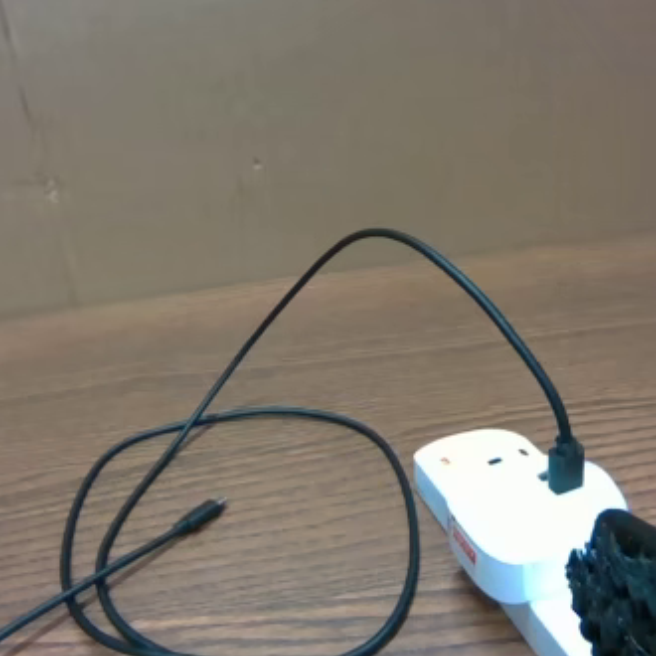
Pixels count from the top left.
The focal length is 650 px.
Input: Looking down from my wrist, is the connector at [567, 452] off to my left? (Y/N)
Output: N
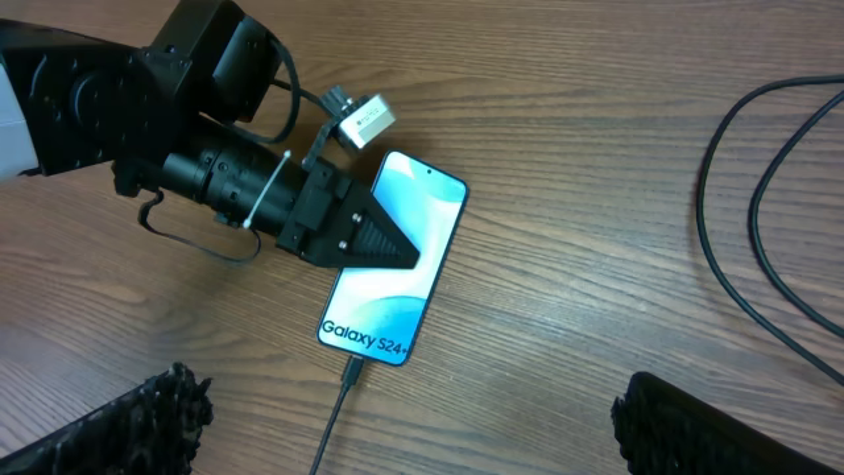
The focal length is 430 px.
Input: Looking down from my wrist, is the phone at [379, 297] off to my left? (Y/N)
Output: Y
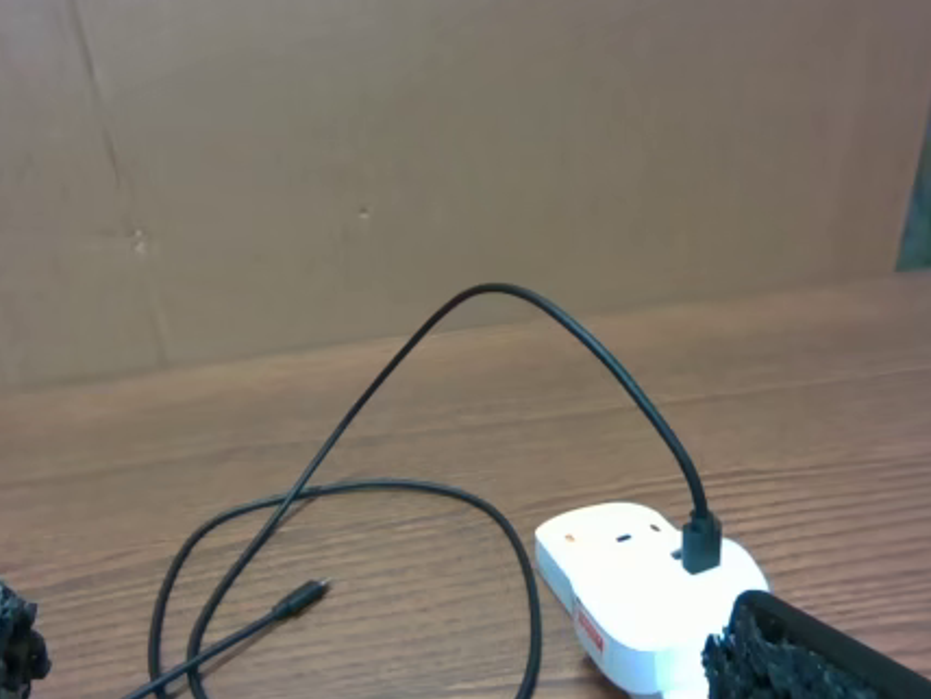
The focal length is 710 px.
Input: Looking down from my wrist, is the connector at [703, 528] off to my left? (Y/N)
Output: N
